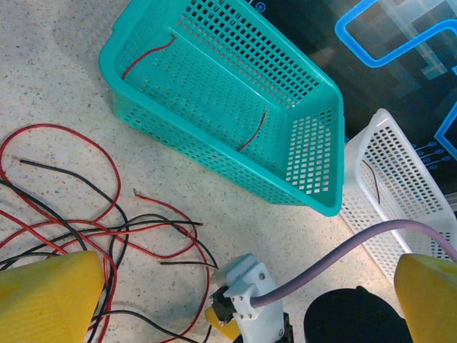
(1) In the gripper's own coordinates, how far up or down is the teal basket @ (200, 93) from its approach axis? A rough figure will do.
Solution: Go 5 cm down.
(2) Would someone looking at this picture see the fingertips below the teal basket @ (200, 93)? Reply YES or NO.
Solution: YES.
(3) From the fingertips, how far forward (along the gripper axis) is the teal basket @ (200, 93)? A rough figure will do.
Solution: 39 cm more.
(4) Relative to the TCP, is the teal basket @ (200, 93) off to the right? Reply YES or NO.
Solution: NO.
